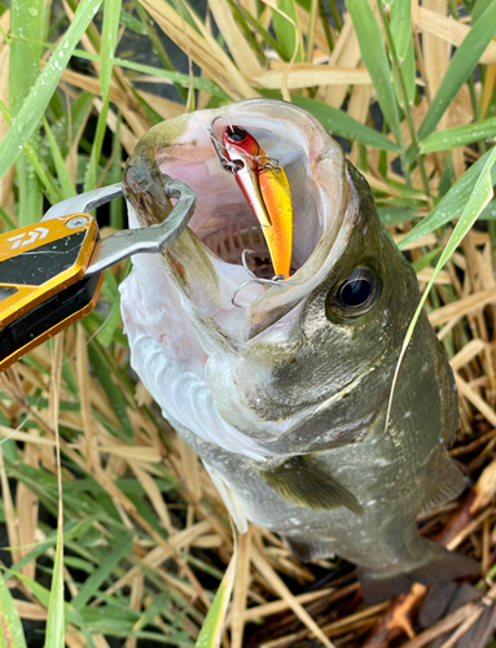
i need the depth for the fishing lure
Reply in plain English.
Roughly 34.7 centimetres from the viewpoint.
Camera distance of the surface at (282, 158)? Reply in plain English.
I'd estimate 36.3 centimetres.
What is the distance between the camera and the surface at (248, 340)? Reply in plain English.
Close to 34.8 centimetres.
